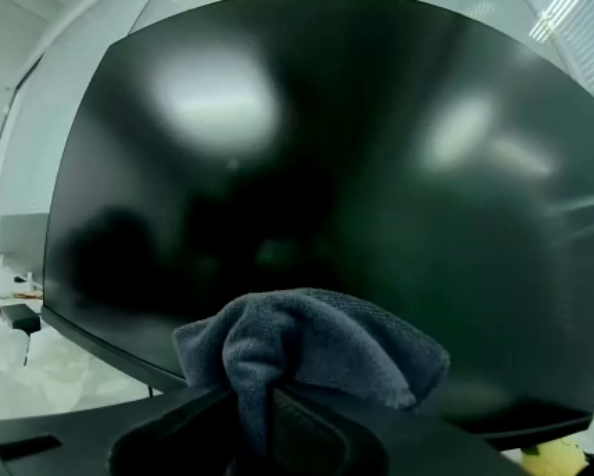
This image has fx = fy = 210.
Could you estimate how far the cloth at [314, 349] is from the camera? Close to 9.1 cm.
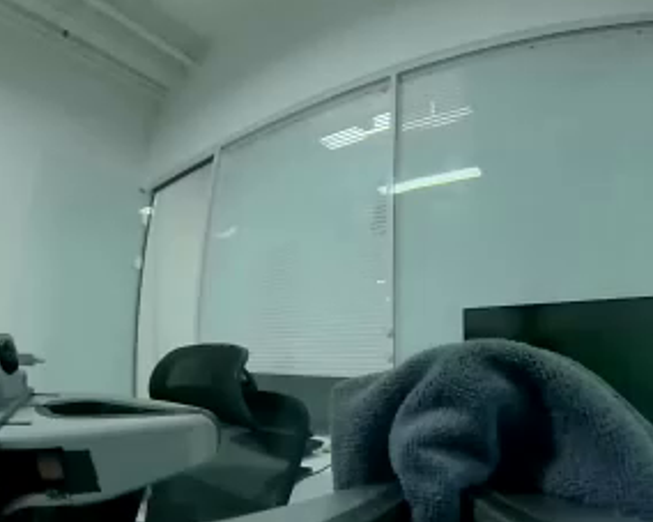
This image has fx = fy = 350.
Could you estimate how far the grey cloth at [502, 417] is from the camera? Close to 7.8 cm.
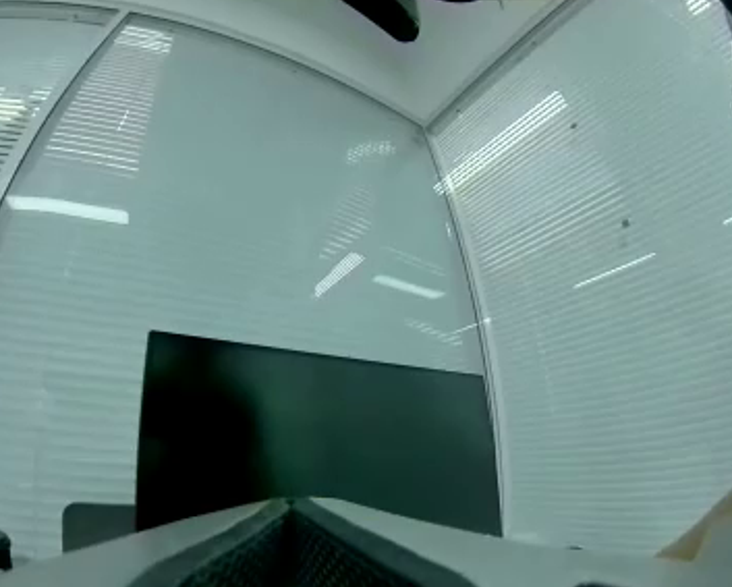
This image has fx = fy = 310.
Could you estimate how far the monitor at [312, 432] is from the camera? Close to 35.7 cm.
